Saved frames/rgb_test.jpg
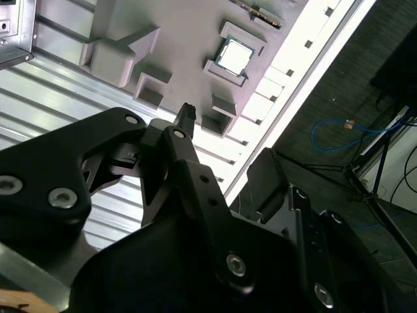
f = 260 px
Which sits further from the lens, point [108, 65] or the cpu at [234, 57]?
cpu at [234, 57]
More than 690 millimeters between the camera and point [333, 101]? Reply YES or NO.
YES.
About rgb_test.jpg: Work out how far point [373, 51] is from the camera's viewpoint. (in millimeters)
1104
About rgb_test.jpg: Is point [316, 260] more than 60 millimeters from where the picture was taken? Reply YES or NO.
YES.
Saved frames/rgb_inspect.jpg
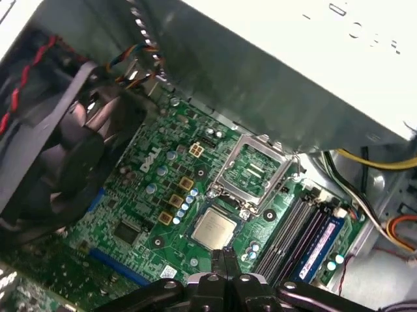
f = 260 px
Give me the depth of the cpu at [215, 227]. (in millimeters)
232
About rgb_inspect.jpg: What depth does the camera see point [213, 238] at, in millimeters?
232
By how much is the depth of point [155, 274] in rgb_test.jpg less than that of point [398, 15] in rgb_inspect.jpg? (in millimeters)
38
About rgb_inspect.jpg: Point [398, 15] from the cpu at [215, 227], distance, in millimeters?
190
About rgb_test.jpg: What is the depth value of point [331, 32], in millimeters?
313
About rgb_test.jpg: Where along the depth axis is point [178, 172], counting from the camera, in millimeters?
92
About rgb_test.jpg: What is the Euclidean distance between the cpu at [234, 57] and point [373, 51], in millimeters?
1098
